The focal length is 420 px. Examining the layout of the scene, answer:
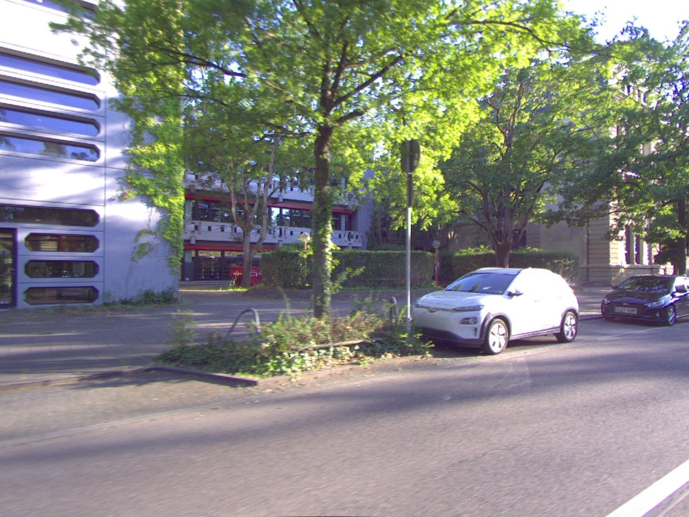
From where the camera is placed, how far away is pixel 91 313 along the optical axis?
443 inches

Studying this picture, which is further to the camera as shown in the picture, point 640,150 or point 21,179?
point 640,150

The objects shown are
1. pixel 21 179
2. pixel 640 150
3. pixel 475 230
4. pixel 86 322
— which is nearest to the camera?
pixel 86 322

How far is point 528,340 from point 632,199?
37.1 ft

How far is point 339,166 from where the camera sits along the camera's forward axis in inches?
472

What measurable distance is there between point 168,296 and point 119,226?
8.55ft

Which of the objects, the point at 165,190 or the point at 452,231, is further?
the point at 452,231

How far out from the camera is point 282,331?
6615 mm

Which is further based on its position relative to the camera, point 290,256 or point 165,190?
point 290,256

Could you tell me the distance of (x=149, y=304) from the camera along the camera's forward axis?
43.0ft

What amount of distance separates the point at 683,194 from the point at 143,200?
2026 cm

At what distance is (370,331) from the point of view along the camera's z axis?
7964 mm

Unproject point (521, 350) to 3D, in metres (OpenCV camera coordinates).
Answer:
(3.37, 1.68, 8.20)

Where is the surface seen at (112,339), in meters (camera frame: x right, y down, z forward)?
(-4.58, 1.54, 8.19)

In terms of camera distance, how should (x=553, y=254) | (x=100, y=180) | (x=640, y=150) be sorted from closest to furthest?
(x=100, y=180)
(x=640, y=150)
(x=553, y=254)

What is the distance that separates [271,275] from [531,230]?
3147 cm

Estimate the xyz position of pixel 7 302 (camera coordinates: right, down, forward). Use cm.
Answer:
(-959, 121, 1169)

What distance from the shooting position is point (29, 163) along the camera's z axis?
467 inches

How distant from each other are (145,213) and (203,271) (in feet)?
101

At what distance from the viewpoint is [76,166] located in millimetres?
12513

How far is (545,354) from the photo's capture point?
773cm

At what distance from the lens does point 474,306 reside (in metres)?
7.72

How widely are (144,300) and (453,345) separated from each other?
1000 centimetres
